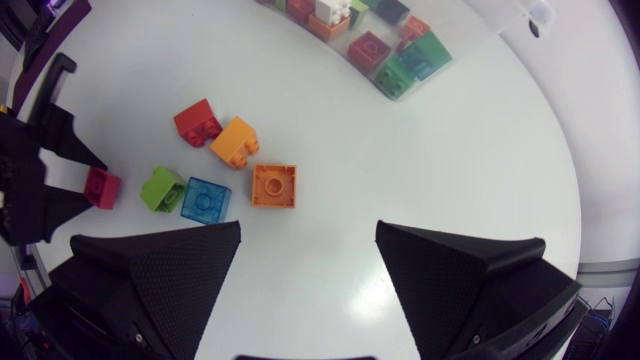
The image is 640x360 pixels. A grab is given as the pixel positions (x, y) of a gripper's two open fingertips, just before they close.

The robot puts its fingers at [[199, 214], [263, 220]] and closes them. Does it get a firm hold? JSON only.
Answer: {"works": false, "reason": "slips"}

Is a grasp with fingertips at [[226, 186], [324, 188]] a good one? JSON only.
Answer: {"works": false, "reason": "blocked"}

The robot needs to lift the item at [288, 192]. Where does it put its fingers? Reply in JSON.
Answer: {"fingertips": [[241, 186], [308, 190]]}

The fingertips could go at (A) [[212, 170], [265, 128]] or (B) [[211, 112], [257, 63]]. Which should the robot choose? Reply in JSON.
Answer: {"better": "A", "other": "misses"}

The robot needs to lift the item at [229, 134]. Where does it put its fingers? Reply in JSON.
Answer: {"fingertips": [[222, 172], [254, 127]]}

